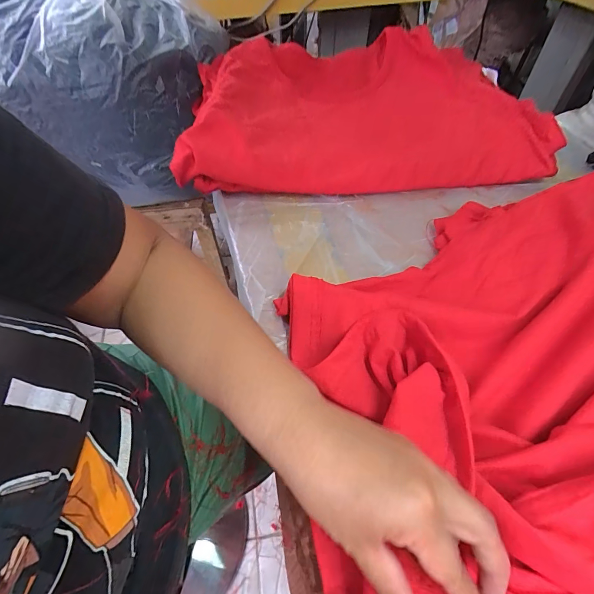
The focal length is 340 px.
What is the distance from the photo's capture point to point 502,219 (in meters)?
0.362

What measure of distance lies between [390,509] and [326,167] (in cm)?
40.4

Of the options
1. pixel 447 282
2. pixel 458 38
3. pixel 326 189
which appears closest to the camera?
pixel 447 282

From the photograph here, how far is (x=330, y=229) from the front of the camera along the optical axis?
41.2cm

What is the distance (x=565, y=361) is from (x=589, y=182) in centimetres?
21.9

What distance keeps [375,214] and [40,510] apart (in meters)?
0.410

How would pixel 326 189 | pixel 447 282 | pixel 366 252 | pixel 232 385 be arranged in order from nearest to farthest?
pixel 232 385
pixel 447 282
pixel 366 252
pixel 326 189

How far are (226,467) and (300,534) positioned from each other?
0.552ft

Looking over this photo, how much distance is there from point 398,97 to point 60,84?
0.520 meters

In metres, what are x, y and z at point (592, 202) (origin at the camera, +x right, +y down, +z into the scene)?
(0.299, -0.095, 0.344)

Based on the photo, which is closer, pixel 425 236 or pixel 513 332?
pixel 513 332

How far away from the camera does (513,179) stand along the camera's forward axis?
44.9cm

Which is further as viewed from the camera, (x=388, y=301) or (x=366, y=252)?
(x=366, y=252)

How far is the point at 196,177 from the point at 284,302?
0.689 ft

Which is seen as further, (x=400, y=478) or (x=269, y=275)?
(x=269, y=275)

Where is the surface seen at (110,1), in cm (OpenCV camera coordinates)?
(-31.0, -49.1, 56.4)

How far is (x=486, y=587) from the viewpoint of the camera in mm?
184

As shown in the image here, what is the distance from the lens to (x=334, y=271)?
0.377 meters

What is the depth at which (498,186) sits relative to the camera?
452 millimetres

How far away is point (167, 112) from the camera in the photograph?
612mm

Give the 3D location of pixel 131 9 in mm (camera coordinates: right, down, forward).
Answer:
(-277, -481, 569)

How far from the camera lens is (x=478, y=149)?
45.9cm

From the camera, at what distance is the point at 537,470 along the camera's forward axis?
0.231m
